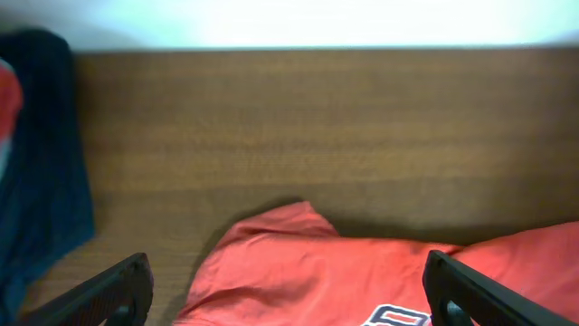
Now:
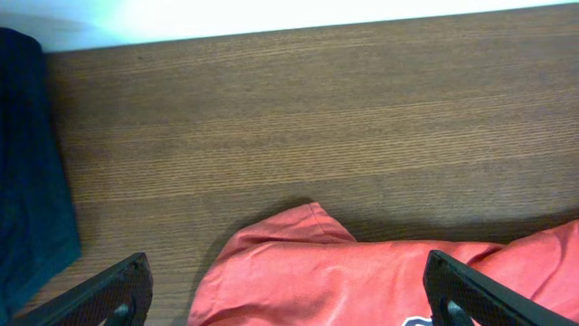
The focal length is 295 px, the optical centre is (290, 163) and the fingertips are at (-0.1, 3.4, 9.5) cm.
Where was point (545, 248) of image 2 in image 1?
[498, 252]
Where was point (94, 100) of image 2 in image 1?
[115, 100]
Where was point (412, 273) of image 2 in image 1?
[387, 267]
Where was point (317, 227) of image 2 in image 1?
[307, 223]
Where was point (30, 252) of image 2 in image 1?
[48, 232]
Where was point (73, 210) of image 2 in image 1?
[90, 197]
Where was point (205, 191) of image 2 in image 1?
[209, 186]
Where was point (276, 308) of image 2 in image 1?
[267, 291]
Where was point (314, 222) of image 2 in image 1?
[304, 218]
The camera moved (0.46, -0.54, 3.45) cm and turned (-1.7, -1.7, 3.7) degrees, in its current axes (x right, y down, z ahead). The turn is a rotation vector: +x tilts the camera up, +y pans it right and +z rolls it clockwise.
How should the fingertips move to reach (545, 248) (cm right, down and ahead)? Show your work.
Match in image 1: (498, 252)
Lens distortion: small
Without the rotation = (498, 252) rotated by (1.7, 1.7, -3.7) degrees = (515, 230)
Parallax in x = 515 − 545 = -30 px
Pixels from centre = 515 − 290 = 225 px
Depth = (focal length × move right − pixels from centre × move ahead) / parallax = (295 × 0.46 − 225 × 3.45) / (-30) = (135.7 − 776.25) / (-30) = -640.55 / (-30) = 21.4 cm
Right of the camera ≈ 18.8 cm
Down from the camera ≈ 6.2 cm
From the fingertips = (right, down, depth) − fingertips = (18.8, 6.2, 21.4) − (-0.1, 3.4, 9.5) = (18.9, 2.8, 11.9) cm
Between the fingers? no
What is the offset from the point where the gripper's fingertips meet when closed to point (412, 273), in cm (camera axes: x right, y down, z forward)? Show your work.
Match in image 1: (387, 267)
Lens distortion: small
Without the rotation = (387, 267) rotated by (1.7, 1.7, -3.7) degrees = (402, 252)
Parallax in y = 252 − 273 = -21 px
Pixels from centre = 252 − 163 = 89 px
Depth = (focal length × move down − pixels from centre × move ahead) / parallax = (295 × (-0.54) − 89 × 3.45) / (-21) = (-159.3 − 307.05) / (-21) = -466.35 / (-21) = 22.2 cm
Right of the camera ≈ 9.3 cm
Down from the camera ≈ 8.4 cm
From the fingertips = (right, down, depth) − fingertips = (9.3, 8.4, 22.2) − (-0.1, 3.4, 9.5) = (9.4, 5.0, 12.7) cm
Between the fingers? no
